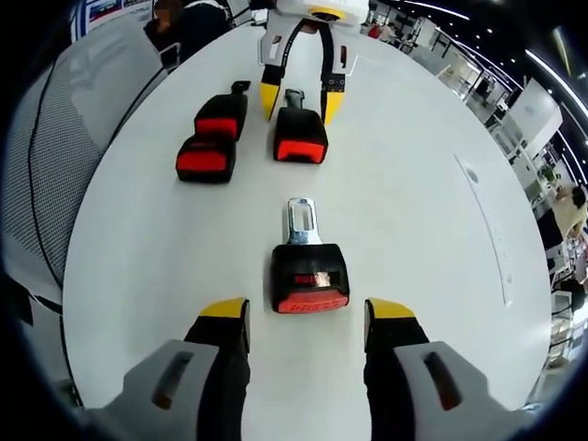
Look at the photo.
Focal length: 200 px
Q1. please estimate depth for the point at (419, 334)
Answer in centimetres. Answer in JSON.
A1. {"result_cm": 6.6}

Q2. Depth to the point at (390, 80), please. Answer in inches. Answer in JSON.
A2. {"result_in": 15.4}

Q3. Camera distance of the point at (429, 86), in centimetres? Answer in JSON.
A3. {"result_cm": 47.7}

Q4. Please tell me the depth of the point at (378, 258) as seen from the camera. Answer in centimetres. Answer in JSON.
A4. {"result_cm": 16.4}

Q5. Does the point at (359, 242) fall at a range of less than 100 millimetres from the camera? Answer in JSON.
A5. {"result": false}

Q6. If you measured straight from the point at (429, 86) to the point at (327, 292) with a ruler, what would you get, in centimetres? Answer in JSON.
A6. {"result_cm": 80.8}

